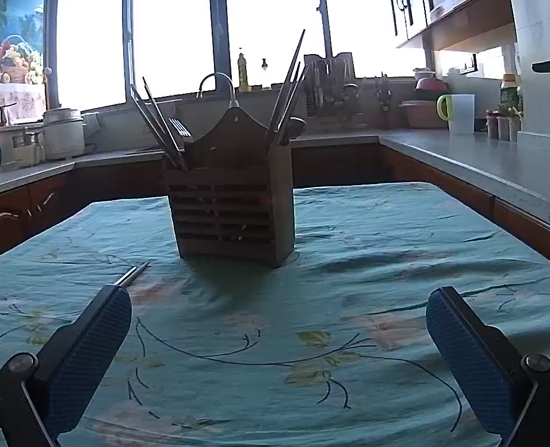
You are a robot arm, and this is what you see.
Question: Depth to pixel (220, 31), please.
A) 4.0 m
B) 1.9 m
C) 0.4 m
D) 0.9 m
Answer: B

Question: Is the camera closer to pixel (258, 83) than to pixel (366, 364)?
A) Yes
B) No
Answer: B

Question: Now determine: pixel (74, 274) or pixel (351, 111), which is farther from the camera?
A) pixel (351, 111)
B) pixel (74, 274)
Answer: A

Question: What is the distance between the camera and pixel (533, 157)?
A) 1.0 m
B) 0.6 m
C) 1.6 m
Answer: B

